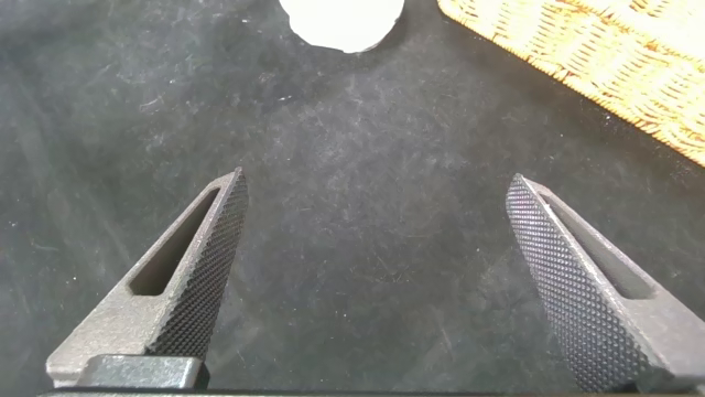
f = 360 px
> Need the camera-distance difference: point (614, 224) minus point (149, 326). I need it in centimetres. A rough figure will do.
15 centimetres.
> If I'm looking through this camera, how far away is point (107, 291) (centimetres)? A rough figure will do.
26 centimetres.
> Checking: how far is point (528, 226) from my camera right now (centimetres)? A rough figure will do.
11 centimetres.
> Between point (56, 81) and point (613, 257), what's closest to the camera?
Point (613, 257).
> distance camera point (194, 36)
I need it in centimetres. A rough figure will do.
34 centimetres.
> What is the true 3D distance from point (107, 291) to point (56, 81) (centimetres)? A rough figure will do.
22 centimetres.
